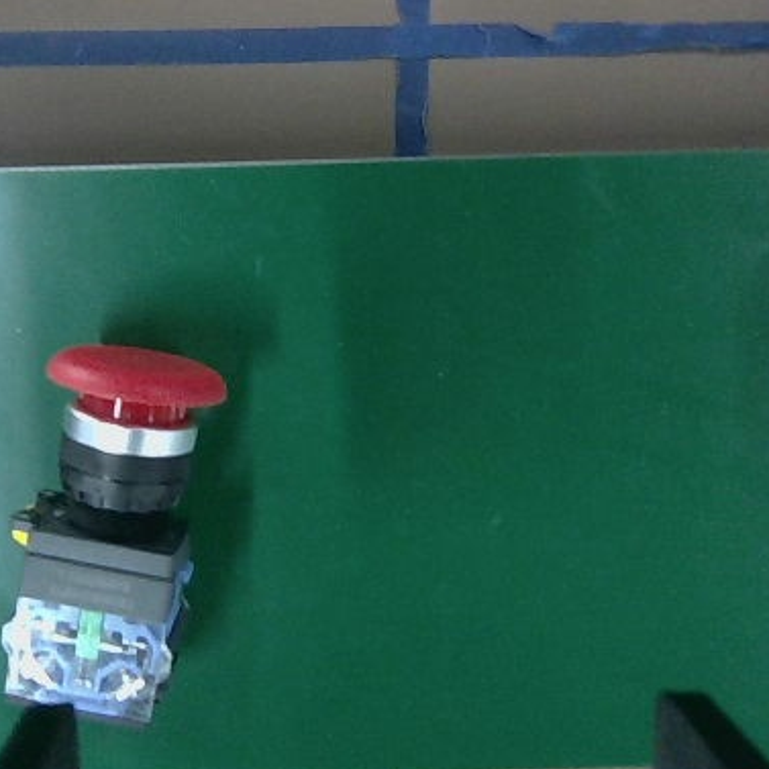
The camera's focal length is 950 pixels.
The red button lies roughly 84 millimetres from the fingertips.
